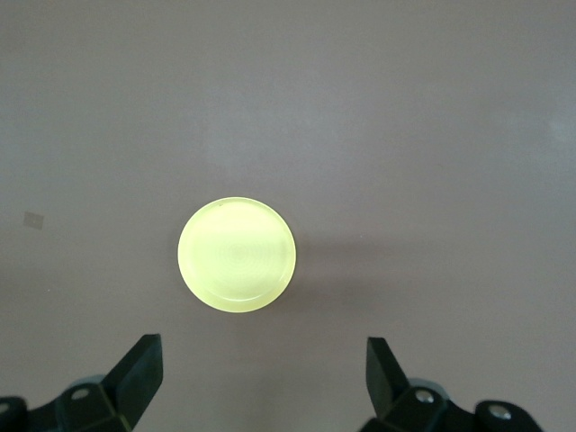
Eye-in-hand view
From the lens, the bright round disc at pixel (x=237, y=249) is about 0.562 metres away.
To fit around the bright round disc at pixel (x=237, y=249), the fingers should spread 0.186 metres.
